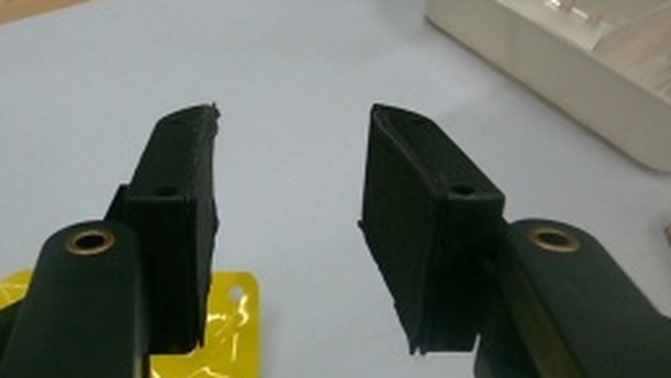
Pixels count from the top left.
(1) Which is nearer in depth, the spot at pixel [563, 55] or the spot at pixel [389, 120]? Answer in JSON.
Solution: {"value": "spot at pixel [389, 120]"}
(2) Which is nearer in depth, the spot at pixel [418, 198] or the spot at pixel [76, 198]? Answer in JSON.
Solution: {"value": "spot at pixel [418, 198]"}
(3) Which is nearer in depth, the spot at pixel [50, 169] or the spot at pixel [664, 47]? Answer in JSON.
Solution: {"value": "spot at pixel [50, 169]"}
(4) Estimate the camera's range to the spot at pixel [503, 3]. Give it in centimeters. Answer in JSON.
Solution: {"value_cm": 39.3}
